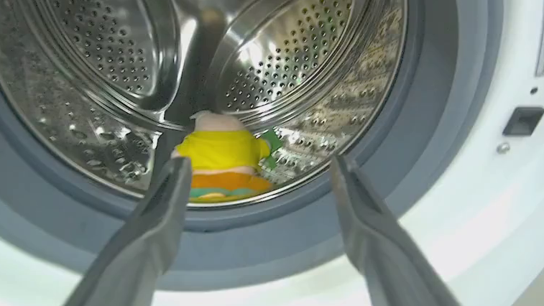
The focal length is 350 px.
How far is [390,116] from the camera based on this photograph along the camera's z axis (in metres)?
0.27

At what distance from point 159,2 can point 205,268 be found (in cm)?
39.4

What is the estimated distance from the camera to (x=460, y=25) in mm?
184

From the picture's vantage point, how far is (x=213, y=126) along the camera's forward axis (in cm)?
45.3

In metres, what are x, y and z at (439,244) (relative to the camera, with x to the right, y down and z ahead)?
(0.142, 0.078, 0.301)

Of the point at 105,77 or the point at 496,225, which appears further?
the point at 105,77

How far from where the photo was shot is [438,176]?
25.3 centimetres

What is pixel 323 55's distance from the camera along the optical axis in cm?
56.4

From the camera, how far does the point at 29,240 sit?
237 mm

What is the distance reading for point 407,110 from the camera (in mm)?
249

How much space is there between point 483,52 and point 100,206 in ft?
1.02

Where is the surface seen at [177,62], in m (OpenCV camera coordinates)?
(-0.150, -0.143, 0.552)

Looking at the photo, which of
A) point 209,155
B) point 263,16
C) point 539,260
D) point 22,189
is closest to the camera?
point 22,189

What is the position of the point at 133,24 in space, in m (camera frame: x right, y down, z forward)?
(-0.205, -0.190, 0.509)

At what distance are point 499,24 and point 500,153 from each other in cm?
9.8

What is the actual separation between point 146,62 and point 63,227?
34.9 cm

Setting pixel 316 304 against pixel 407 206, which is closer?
pixel 407 206

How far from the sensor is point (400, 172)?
25.4cm

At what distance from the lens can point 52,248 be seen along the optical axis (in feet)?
0.80

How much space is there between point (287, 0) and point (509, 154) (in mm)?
387

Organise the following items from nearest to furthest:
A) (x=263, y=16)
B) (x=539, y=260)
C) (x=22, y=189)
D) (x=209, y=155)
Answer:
(x=22, y=189) < (x=539, y=260) < (x=209, y=155) < (x=263, y=16)

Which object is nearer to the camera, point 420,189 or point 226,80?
point 420,189

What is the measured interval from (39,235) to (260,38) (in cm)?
42.0
